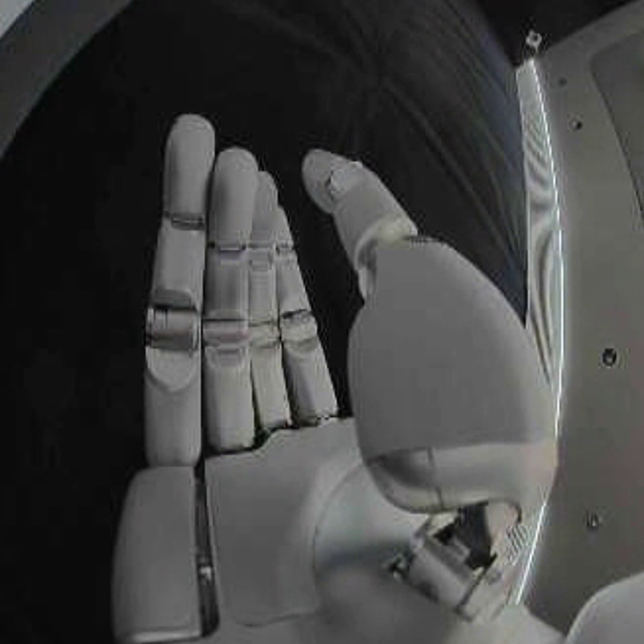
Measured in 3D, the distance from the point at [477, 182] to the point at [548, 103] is 159.6cm.
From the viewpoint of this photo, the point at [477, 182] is 104.6cm away.
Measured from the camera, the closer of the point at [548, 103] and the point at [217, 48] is the point at [217, 48].
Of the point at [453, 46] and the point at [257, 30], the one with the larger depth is the point at [453, 46].
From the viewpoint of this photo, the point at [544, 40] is 134.1cm away.
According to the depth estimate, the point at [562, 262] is 126.3cm from the camera.
